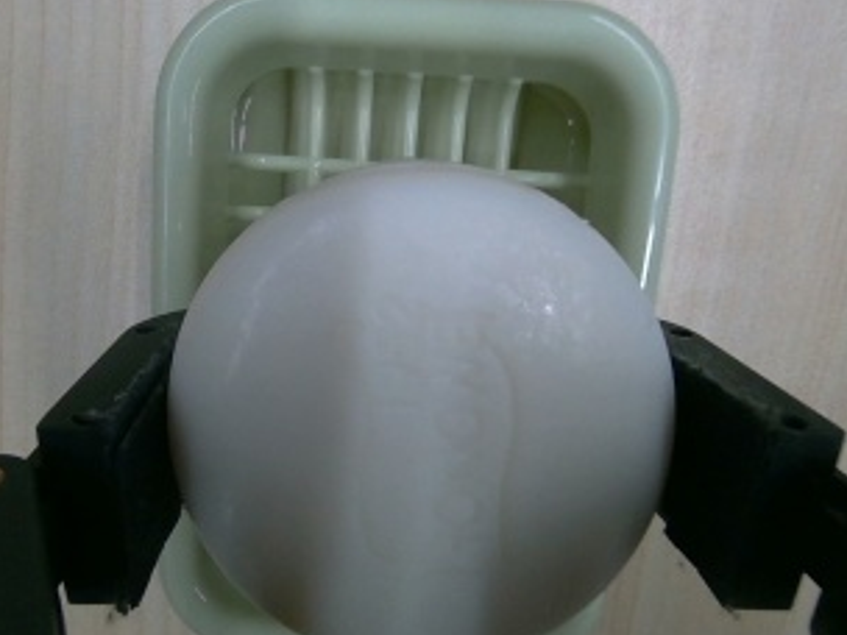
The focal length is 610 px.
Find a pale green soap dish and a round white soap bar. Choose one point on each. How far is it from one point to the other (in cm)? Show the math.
Pale green soap dish: at (324, 82), depth ~ 10.9 cm
Round white soap bar: at (422, 396), depth ~ 6.7 cm
Gap in the image plane ~ 5.2 cm
Depth gap = 10.9 - 6.7 = 4.2 cm
Distance = sqrt(gap in the image plane**2 + depth gap**2) = sqrt(5.2**2 + 4.2**2) = 6.7 cm
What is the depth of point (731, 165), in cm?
12.7
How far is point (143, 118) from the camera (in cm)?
12.9
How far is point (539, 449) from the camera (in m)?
0.068
